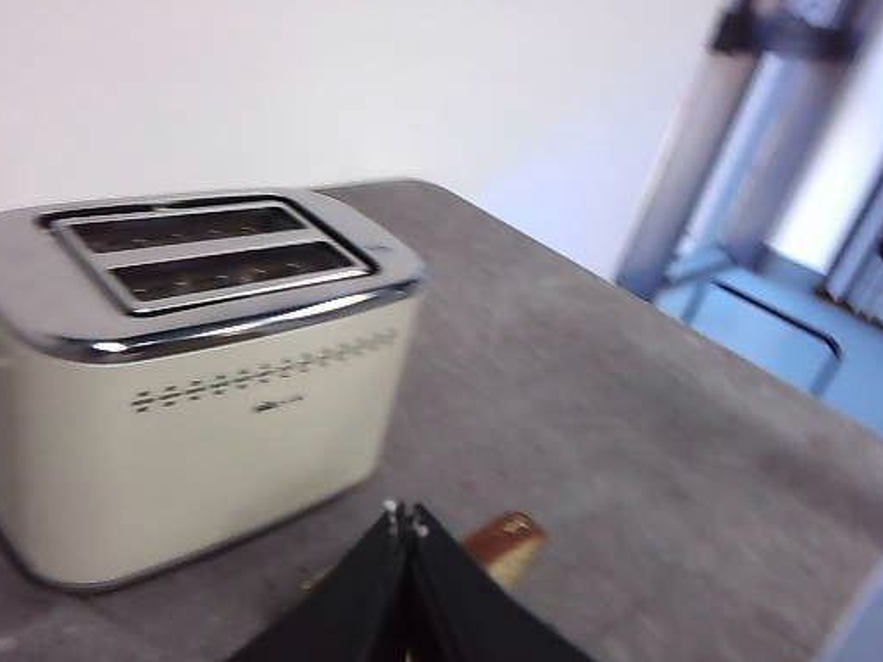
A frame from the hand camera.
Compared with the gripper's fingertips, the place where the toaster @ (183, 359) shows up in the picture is higher.
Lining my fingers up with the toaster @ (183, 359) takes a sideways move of 10.8 centimeters left.
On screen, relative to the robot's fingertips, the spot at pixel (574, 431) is higher.
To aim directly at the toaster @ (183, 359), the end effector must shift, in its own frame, down.
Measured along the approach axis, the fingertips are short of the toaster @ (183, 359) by 24.3 centimeters.
